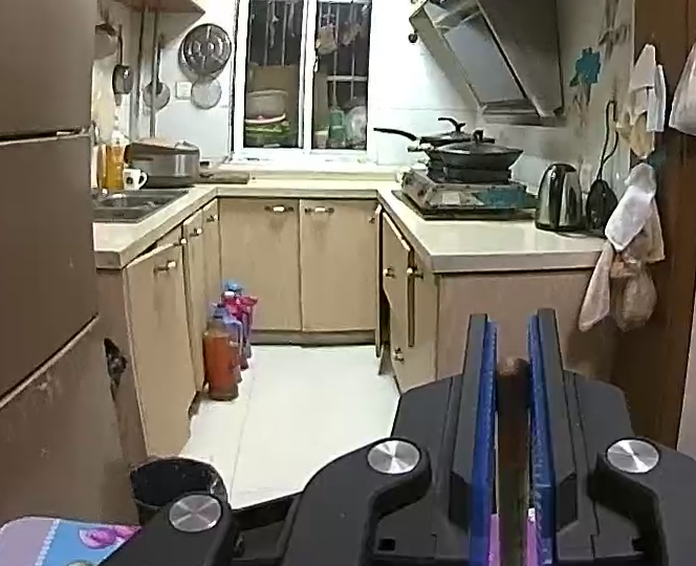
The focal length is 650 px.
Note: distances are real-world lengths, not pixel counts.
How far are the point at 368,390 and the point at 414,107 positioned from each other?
1540mm

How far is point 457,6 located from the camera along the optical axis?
7.556ft

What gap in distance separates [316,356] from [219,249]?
2.196ft

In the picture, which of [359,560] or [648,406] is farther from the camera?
[648,406]

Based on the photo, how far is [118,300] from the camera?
5.327ft

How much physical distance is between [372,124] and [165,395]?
207.3cm

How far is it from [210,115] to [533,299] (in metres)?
2.264

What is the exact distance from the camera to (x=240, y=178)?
312.2 cm

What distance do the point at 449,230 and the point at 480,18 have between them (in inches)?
32.18

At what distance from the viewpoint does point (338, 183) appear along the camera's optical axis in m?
3.097

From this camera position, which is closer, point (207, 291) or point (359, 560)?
point (359, 560)

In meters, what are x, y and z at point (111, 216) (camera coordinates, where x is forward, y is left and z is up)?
(2.097, 0.812, 0.191)

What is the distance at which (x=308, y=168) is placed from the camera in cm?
336.7

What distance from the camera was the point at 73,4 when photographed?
97.5cm

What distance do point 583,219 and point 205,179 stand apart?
6.212 feet

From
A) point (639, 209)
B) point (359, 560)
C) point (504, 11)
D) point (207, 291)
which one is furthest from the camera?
point (207, 291)

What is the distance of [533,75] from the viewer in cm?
208.1

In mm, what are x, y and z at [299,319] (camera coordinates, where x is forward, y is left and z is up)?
(3197, 243, -181)

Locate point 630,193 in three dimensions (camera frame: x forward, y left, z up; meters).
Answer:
(1.429, -0.671, 0.204)

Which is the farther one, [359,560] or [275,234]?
[275,234]

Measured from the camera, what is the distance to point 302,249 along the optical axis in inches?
120.97

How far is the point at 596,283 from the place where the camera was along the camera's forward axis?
152.0 centimetres

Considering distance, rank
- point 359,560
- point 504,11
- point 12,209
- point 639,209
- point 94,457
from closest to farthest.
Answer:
1. point 359,560
2. point 12,209
3. point 94,457
4. point 639,209
5. point 504,11
